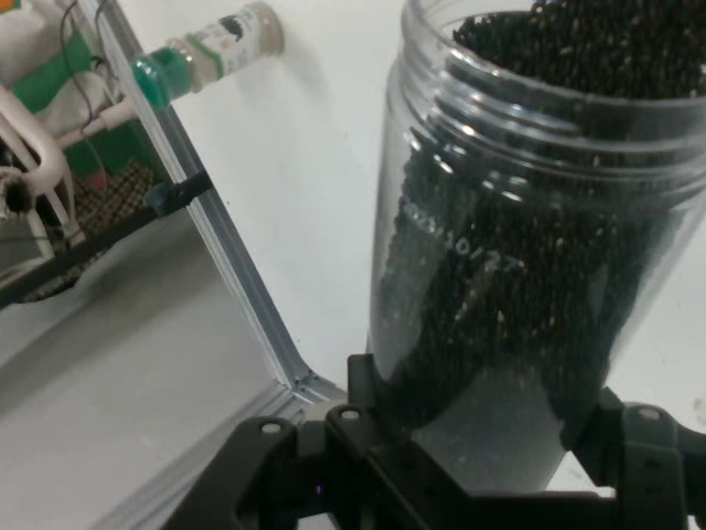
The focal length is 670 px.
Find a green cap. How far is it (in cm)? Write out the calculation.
Location: (162, 74)
Endpoints: (140, 87), (186, 63)
Span in the image = √((186 - 140)² + (87 - 63)²) = 52 px
True span ≈ 3.4 cm
Distance from the camera = focal length · true span / span in the image = 670 · 3.4 / 52 = 43.8 cm
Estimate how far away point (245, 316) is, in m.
1.057
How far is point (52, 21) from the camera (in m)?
1.741
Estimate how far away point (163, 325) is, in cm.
165.5
